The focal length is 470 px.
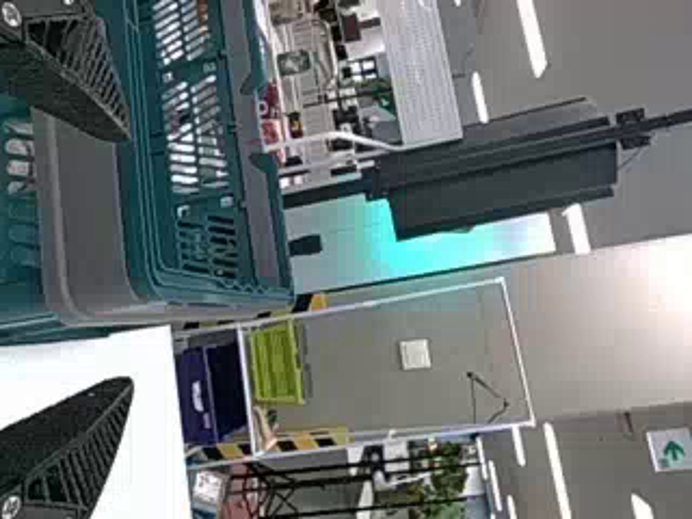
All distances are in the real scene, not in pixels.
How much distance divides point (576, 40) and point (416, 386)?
294.2 cm

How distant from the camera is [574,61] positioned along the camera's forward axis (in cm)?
358.3

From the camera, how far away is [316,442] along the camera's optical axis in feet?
7.048

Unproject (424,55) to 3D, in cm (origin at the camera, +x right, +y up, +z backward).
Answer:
(26.5, 69.4, -160.4)

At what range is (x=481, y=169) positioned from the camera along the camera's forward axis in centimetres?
149.8

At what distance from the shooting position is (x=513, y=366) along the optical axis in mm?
2111

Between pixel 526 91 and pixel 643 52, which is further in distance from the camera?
pixel 526 91

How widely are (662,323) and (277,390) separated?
164.5 cm

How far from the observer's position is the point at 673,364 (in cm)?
202.1

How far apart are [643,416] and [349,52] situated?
21.994 ft

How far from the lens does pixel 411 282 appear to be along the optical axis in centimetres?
224.2

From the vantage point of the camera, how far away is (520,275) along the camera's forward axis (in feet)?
7.053

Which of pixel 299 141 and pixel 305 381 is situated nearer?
pixel 299 141

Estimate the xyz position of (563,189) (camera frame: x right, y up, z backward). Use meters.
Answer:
(0.684, 0.223, -1.522)

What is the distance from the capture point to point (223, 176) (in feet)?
1.829

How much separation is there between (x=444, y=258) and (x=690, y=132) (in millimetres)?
1466

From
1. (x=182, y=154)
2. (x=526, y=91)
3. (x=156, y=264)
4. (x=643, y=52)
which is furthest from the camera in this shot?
(x=526, y=91)

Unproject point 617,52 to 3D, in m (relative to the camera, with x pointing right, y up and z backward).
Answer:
(1.710, 1.307, -3.045)

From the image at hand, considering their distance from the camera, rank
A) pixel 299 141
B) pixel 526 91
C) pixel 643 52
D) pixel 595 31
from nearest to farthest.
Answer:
pixel 299 141
pixel 643 52
pixel 595 31
pixel 526 91

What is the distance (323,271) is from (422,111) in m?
0.976

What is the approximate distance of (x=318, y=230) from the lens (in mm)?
2333

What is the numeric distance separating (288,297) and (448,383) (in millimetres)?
1796

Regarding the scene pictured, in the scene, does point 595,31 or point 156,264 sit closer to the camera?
point 156,264
